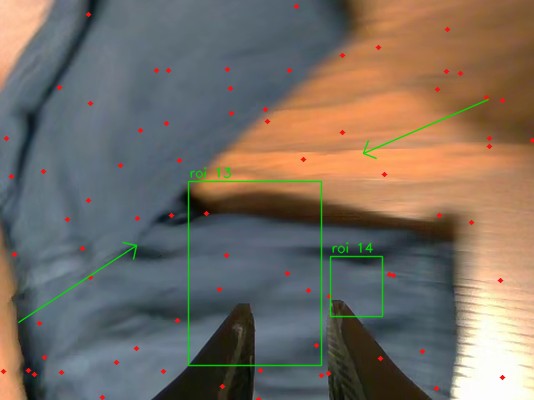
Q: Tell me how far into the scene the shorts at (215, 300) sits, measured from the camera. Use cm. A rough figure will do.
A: 25 cm.
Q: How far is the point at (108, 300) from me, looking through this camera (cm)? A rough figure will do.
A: I'd say 34 cm.
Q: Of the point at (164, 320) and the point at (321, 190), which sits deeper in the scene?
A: The farther one is the point at (164, 320).
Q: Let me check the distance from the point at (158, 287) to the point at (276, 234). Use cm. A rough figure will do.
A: Around 13 cm.
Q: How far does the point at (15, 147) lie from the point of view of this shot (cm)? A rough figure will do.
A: 44 cm, roughly.
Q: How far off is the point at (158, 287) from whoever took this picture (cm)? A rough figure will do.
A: 29 cm, roughly.
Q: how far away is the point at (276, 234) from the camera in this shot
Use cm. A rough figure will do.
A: Somewhere near 22 cm.
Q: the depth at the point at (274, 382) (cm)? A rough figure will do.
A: Depth: 23 cm.
